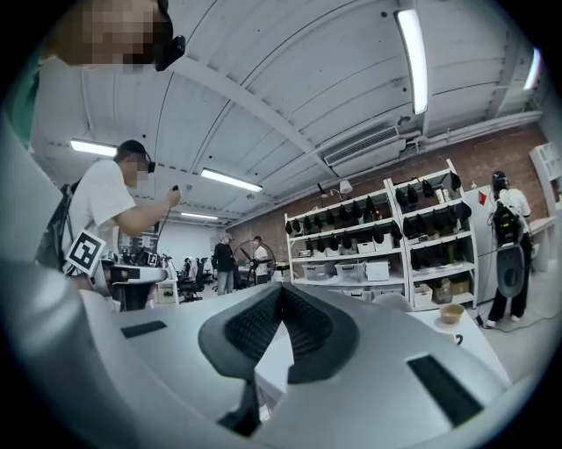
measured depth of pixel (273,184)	145.0in
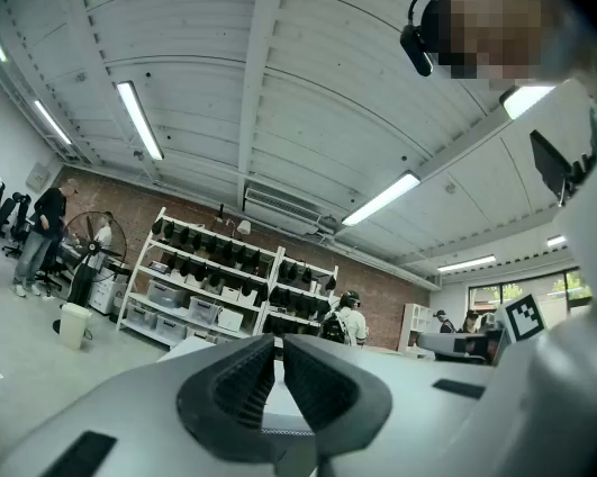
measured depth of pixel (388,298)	163.6in
